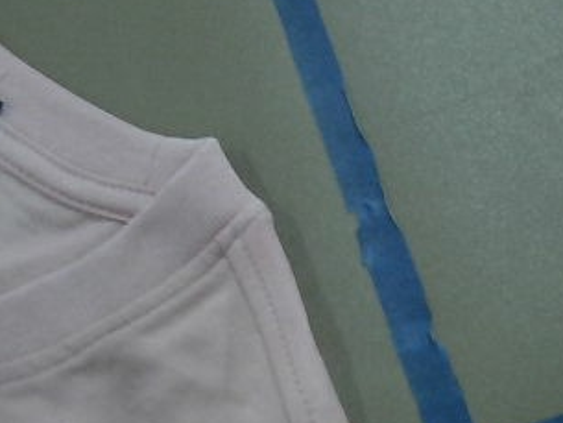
Give the depth of the spot at pixel (209, 50) relative to the camera. [cm]

Around 21.8 centimeters.

Do you have the blue tape in sight? Answer yes or no.

yes

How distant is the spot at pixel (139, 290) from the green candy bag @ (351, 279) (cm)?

This image doesn't seem to have a green candy bag in it.

Which one is more in the foreground, the spot at pixel (250, 30) or the spot at pixel (285, 351)?

That would be the spot at pixel (285, 351).

